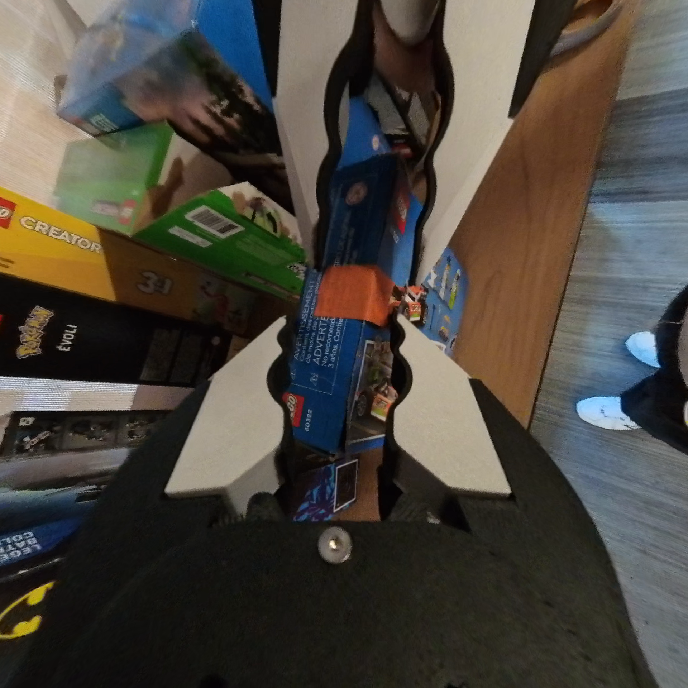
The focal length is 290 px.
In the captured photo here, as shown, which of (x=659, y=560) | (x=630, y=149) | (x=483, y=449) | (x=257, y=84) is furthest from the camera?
(x=630, y=149)

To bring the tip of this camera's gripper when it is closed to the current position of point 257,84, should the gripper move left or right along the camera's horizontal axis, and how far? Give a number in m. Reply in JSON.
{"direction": "left", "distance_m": 0.050}

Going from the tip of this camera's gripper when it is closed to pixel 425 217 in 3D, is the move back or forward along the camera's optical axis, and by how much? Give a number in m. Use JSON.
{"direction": "back", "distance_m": 0.041}

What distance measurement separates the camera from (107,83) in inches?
7.98

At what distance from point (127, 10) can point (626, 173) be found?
65.69 inches

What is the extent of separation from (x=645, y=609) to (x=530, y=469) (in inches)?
60.83

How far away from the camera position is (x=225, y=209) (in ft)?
0.61

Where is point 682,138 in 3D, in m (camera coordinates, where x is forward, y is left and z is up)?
(1.088, -1.276, 0.773)

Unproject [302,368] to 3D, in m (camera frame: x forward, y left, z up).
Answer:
(0.148, 0.021, -0.012)

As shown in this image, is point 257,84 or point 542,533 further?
point 257,84

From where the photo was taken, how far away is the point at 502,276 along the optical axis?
251mm

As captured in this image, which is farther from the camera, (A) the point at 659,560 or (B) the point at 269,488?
(A) the point at 659,560

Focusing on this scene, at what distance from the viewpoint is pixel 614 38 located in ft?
0.77

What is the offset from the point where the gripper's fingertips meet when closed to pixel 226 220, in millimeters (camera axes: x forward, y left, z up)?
(44, 80, 70)

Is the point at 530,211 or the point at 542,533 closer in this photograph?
the point at 542,533

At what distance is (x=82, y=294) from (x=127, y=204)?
9.5 cm

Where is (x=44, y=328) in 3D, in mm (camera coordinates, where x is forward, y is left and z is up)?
(233, 242, 12)

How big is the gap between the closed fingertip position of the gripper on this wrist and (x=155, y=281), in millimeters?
254

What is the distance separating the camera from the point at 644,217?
3.640ft

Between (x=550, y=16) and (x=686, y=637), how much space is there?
163.6cm

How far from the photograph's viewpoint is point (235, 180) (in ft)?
0.85

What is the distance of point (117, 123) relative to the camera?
0.25m

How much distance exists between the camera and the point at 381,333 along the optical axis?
5.73 inches

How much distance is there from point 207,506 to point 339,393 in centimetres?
8.0

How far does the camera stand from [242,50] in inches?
6.22

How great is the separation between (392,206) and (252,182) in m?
0.19

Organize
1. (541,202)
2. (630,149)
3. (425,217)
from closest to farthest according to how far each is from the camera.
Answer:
(425,217), (541,202), (630,149)
